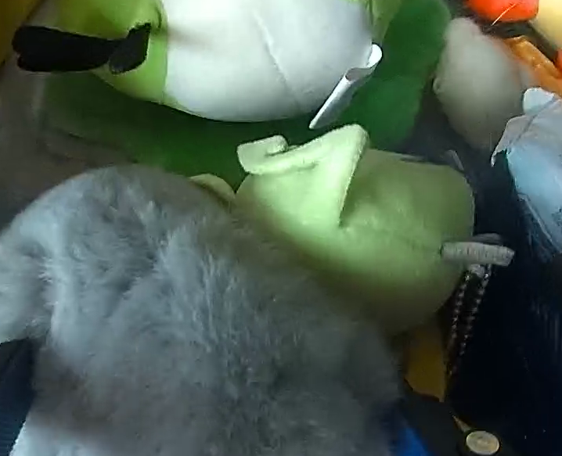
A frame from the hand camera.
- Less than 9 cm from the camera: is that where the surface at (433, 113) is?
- no
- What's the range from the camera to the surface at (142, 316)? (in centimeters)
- about 8.9 cm
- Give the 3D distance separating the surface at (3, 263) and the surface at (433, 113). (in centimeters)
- about 18.5 cm
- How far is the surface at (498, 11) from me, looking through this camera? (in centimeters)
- about 22.5 cm
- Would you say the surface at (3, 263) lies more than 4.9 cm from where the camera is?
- yes
